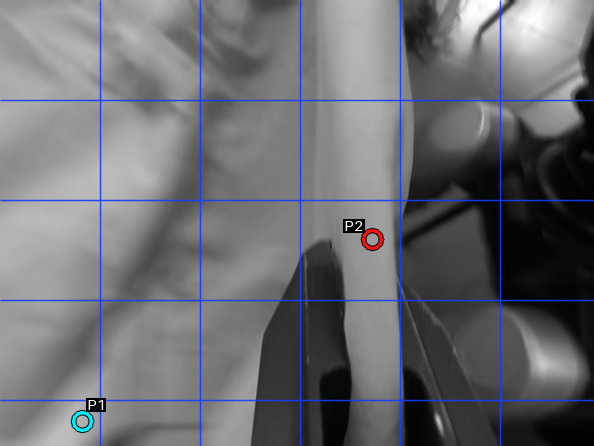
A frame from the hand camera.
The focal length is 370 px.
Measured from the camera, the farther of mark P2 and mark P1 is mark P1.
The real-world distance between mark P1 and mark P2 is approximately 141 millimetres.
